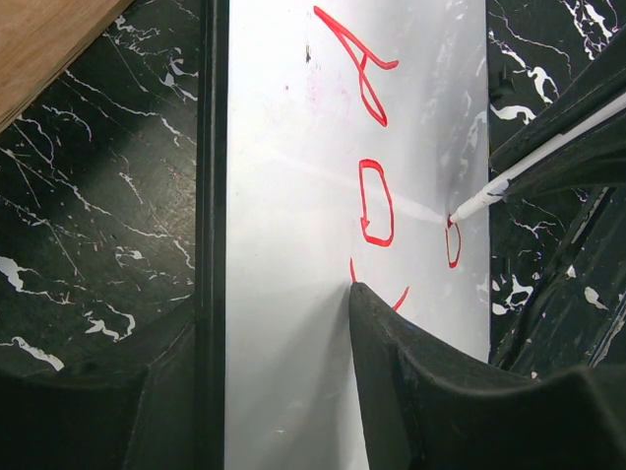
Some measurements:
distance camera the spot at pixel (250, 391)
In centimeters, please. 10.5 centimeters
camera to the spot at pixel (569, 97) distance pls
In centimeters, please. 17.2 centimeters
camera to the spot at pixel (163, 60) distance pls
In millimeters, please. 308 millimeters
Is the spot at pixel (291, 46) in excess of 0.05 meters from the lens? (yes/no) yes
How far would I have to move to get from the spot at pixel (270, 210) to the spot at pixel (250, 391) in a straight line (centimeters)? 4.7 centimeters
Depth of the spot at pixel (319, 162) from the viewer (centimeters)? 13.4 centimeters
